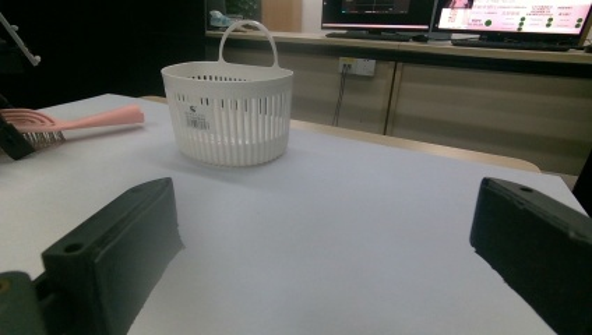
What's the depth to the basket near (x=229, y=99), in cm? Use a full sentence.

The distance from the camera to the basket near (x=229, y=99) is 31.2 centimetres.

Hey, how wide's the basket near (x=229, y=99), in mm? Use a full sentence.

The estimated width of the basket near (x=229, y=99) is 144 millimetres.

